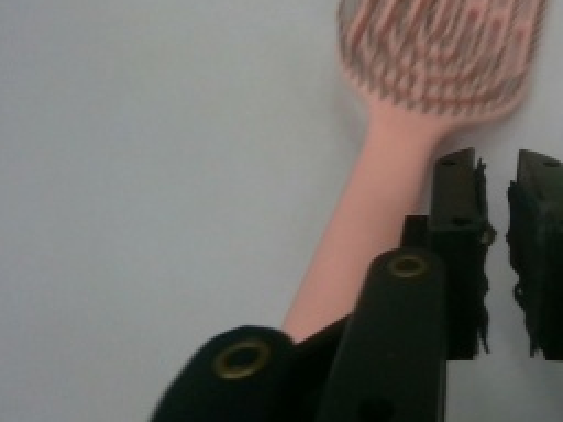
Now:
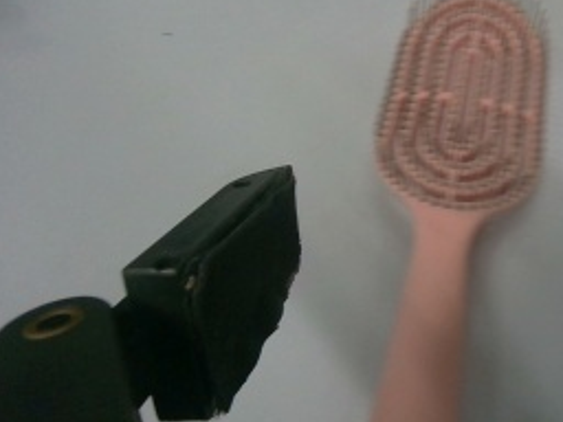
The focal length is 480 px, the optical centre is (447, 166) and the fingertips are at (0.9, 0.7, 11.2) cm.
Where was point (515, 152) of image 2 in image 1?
[501, 62]
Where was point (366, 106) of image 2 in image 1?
out of view
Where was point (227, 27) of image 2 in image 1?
out of view
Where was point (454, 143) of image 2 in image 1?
[430, 44]
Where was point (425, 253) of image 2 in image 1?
[379, 151]
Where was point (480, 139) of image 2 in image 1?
[462, 42]
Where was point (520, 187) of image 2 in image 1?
[498, 100]
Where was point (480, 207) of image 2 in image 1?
[448, 113]
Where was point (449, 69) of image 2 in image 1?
out of view
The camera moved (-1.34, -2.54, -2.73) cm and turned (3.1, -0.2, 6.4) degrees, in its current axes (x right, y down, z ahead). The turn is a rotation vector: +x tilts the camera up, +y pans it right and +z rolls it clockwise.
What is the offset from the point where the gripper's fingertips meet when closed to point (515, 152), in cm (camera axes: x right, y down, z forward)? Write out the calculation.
Same point in image 1: (501, 62)
Lens distortion: small
Corrected for the turn = (501, 62) rotated by (-3.1, 0.2, -6.4) degrees = (492, 83)
Shift in y = 83 - 152 = -69 px
Pixels from centre = 83 - 166 = -83 px
Depth = (focal length * move down - pixels from centre * move ahead) / shift = (480 * (-2.54) - (-83) * (-2.73)) / (-69) = (-1219.2 - 226.59) / (-69) = -1445.79 / (-69) = 21.0 cm
Right of the camera = (x - centre x) * depth / focal length = (515 - 447) * 21.0 / 480 = 3.0 cm
Down from the camera = (y - centre y) * depth / focal length = (152 - 166) * 21.0 / 480 = -0.6 cm
From the fingertips = (right, down, depth) - fingertips = (3.0, -0.6, 21.0) - (0.9, 0.7, 11.2) = (2.1, -1.3, 9.8) cm
Between the fingers? no
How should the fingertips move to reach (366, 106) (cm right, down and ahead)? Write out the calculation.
Same point in image 1: out of view, so can't triangulate
Depth by eye: about 22.6 cm
Right of the camera = (x - centre x) * depth / focal length = (366 - 447) * 22.6 / 480 = -3.8 cm
Down from the camera = (y - centre y) * depth / focal length = (106 - 166) * 22.6 / 480 = -2.8 cm
From the fingertips = (right, down, depth) - fingertips = (-3.8, -2.8, 22.6) - (0.9, 0.7, 11.2) = (-4.7, -3.5, 11.4) cm
Between the fingers? no
